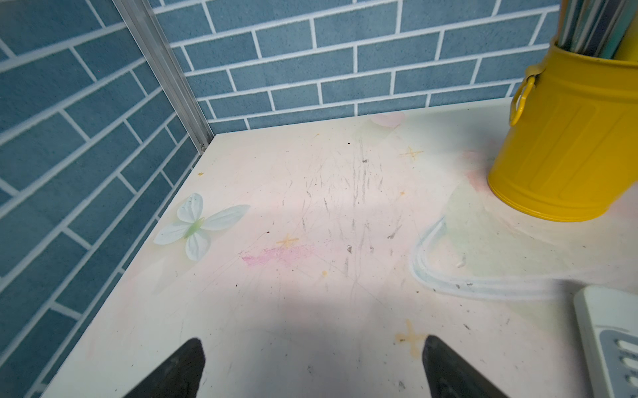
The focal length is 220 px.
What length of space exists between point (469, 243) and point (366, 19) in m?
0.327

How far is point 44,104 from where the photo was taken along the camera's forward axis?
0.777ft

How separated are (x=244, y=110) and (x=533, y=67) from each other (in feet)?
1.373

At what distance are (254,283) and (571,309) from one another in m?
0.247

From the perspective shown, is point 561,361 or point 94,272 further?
point 94,272

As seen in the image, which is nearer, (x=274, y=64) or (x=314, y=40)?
(x=314, y=40)

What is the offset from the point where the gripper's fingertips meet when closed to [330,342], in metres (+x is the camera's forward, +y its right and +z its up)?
(0.077, 0.016, -0.038)

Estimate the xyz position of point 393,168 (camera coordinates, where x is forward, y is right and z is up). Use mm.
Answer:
(288, 107, 59)

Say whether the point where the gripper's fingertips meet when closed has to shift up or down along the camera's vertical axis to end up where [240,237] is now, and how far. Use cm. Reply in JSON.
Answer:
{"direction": "up", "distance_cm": 2.9}

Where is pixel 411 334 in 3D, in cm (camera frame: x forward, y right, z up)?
(16.5, 7.5, -8.1)

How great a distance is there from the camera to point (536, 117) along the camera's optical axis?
0.177 meters

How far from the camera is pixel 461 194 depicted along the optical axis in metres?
0.241

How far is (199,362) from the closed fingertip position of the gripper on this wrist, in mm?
44

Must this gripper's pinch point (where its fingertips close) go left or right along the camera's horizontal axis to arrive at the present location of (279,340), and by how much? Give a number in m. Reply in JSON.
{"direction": "left", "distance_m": 0.024}

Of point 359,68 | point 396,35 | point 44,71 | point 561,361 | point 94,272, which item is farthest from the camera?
point 359,68

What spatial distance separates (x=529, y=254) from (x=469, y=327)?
0.285 ft

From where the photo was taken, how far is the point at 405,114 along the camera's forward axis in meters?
0.366

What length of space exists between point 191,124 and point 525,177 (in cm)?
50.6

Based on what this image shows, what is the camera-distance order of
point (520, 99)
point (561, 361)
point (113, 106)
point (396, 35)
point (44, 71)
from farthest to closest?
point (396, 35), point (113, 106), point (44, 71), point (520, 99), point (561, 361)

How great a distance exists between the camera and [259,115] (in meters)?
0.450

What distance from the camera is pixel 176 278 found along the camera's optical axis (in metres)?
0.236

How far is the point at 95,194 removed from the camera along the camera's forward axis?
284 millimetres

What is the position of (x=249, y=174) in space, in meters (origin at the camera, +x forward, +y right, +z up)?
(0.336, -0.092, 0.060)

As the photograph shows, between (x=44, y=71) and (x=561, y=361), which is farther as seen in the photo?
(x=44, y=71)

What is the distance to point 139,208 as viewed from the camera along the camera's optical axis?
1.128ft

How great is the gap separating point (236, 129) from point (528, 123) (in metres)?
0.457

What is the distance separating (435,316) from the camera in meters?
0.170
